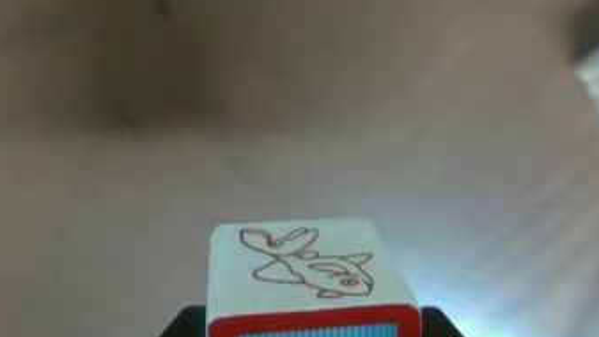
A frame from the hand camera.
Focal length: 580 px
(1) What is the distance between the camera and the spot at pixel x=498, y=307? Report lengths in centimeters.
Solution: 19.5 cm.
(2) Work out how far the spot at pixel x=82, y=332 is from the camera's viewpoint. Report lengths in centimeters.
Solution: 19.0 cm.
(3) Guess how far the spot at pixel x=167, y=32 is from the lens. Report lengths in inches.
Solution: 7.2 in.
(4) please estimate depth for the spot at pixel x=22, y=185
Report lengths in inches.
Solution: 7.3 in.
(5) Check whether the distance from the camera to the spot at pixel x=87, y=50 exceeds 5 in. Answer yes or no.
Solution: Yes.
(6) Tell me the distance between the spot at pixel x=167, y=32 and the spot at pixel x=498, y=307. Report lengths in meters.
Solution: 0.142 m.
